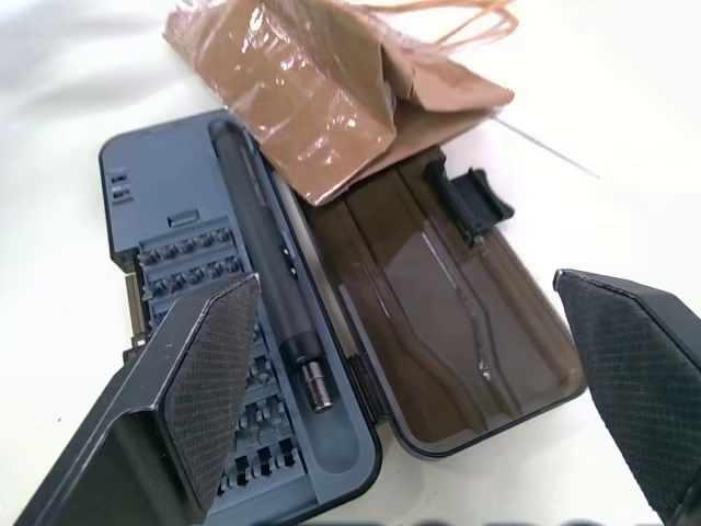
Operator: Report the depth value at the spot at pixel (x=302, y=502). Roughly is fine. Write numbers in words.
Robot: One hundred thirty-six millimetres.
Operator: Ranking the spot at pixel (x=255, y=299) and the spot at pixel (x=271, y=208) by distance from the camera, which comes out farther?
Robot: The spot at pixel (x=271, y=208).
Operator: From the camera, how far is the spot at pixel (x=352, y=254)? Roughly is fine. Write numbers in words.
Robot: One hundred ninety-eight millimetres.
Operator: distance camera the spot at pixel (x=238, y=270)
Roughly is fine. Write numbers in words.
Robot: One hundred eighty millimetres.
